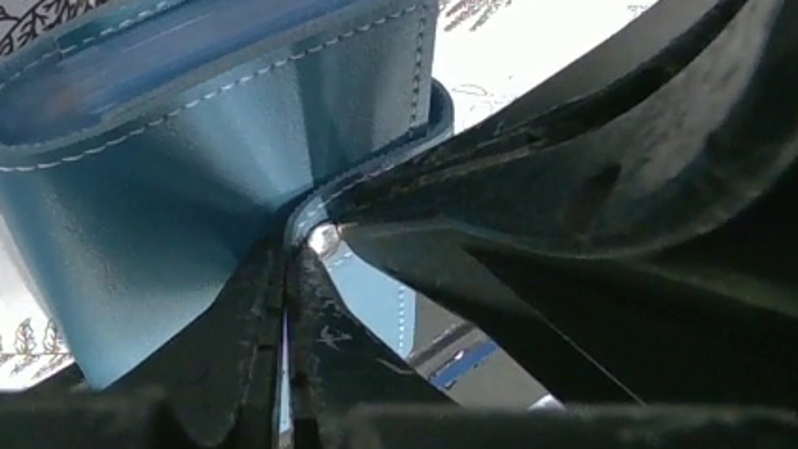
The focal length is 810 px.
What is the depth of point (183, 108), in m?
0.11
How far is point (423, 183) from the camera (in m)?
0.12
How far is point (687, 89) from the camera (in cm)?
6.9
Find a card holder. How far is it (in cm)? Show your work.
Pixel: (163, 125)
Edges: (16, 244), (436, 9)
Apparent size = √((436 - 16)² + (244 - 9)²) = 481 px
Real size ≈ 7.2 cm
Depth = focal length × real size / apparent size = 810 × 7.2 / 481 = 12.1 cm
